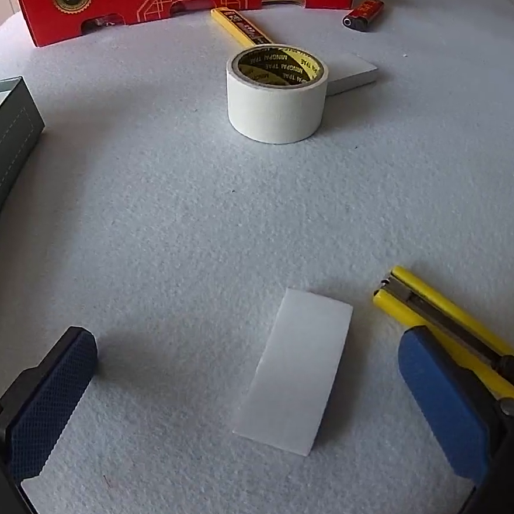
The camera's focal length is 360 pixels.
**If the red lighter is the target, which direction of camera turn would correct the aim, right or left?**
Right

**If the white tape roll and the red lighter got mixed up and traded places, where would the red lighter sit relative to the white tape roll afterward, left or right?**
Left

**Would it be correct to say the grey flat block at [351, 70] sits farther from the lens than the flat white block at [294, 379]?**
Yes

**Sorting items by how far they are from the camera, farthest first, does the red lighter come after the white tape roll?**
No

